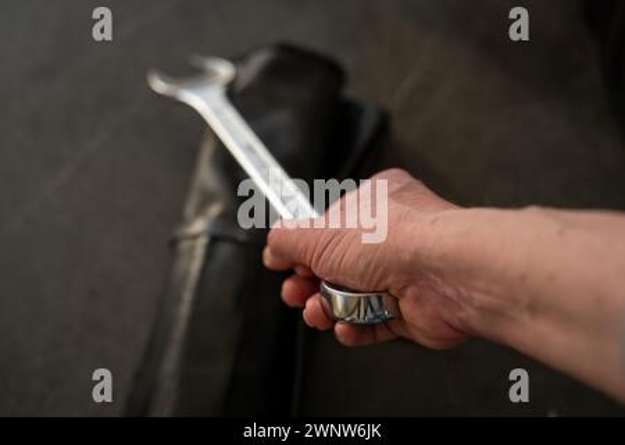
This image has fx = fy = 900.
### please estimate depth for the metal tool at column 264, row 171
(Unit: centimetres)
47.2 centimetres

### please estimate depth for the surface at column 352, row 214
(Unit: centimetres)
40.3 centimetres

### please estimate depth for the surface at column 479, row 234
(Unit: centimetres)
34.9 centimetres

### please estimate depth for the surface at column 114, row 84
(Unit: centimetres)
63.0 centimetres

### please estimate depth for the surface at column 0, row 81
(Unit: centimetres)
62.7 centimetres

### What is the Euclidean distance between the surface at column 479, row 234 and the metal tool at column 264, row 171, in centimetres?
15.5 centimetres

